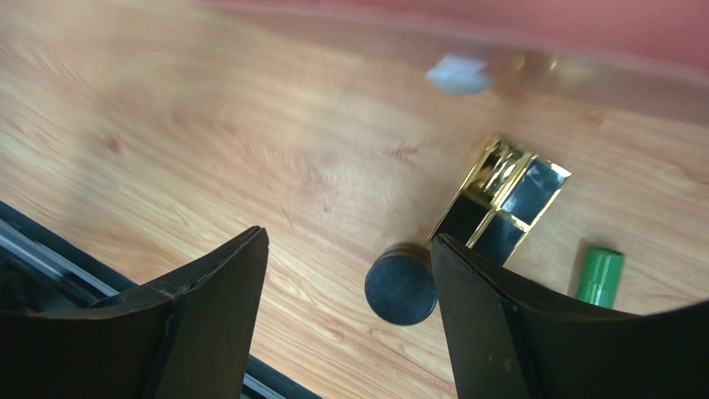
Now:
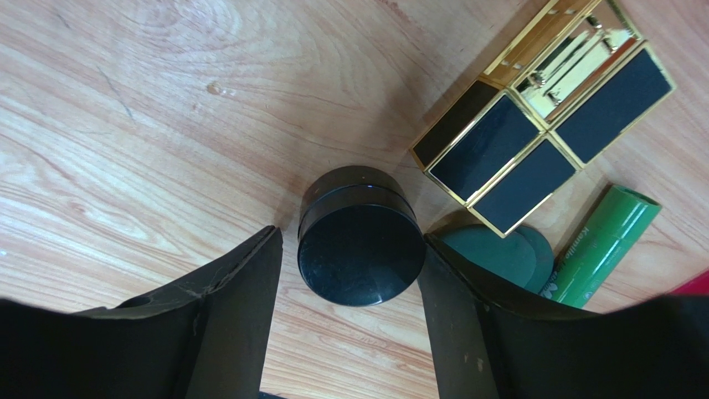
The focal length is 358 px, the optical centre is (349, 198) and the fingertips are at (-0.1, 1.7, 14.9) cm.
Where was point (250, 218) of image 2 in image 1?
[346, 279]
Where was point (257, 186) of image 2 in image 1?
[349, 259]
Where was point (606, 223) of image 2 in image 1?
[587, 274]
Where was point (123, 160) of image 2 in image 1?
[287, 248]
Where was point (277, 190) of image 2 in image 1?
[360, 261]
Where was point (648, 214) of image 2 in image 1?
[614, 263]
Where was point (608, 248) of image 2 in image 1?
[594, 293]
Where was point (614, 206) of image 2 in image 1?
[589, 260]
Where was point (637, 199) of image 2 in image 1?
[603, 252]
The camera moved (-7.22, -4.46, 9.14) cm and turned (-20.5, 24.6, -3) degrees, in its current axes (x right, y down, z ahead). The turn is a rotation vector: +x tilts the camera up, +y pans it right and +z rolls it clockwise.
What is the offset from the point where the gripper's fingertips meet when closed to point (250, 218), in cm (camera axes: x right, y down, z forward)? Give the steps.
Match in image 1: (346, 279)
Lens distortion: small
Corrected for the turn = (346, 279) rotated by (20.5, -24.6, 3) degrees = (180, 144)
Parallax in y = 144 - 218 = -74 px
Pixels from centre = 144 - 198 = -54 px
Depth = (focal length * move down - pixels from centre * move ahead) / parallax = (358 * (-4.46) - (-54) * 9.14) / (-74) = (-1596.68 - (-493.56)) / (-74) = -1103.12 / (-74) = 14.9 cm
Right of the camera = (x - centre x) * depth / focal length = (250 - 349) * 14.9 / 358 = -4.1 cm
Down from the camera = (y - centre y) * depth / focal length = (218 - 198) * 14.9 / 358 = 0.8 cm
From the fingertips = (right, down, depth) - fingertips = (-4.1, 0.8, 14.9) - (-0.1, 1.7, 14.9) = (-4.0, -0.9, 0.0) cm
Between the fingers? maybe
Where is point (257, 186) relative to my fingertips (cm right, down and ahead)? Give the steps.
Match in image 1: (349, 259)
Lens distortion: small
Corrected for the turn = (349, 259) rotated by (20.5, -24.6, 3) degrees = (183, 122)
Parallax in x = 183 - 257 = -74 px
Pixels from centre = 183 - 349 = -166 px
Depth = (focal length * move right - pixels from centre * move ahead) / parallax = (358 * (-7.22) - (-166) * 9.14) / (-74) = (-2584.76 - (-1517.24)) / (-74) = -1067.52 / (-74) = 14.4 cm
Right of the camera = (x - centre x) * depth / focal length = (257 - 349) * 14.4 / 358 = -3.7 cm
Down from the camera = (y - centre y) * depth / focal length = (186 - 198) * 14.4 / 358 = -0.5 cm
From the fingertips = (right, down, depth) - fingertips = (-3.7, -0.5, 14.4) - (-0.1, 1.7, 14.9) = (-3.6, -2.2, -0.5) cm
Between the fingers? no
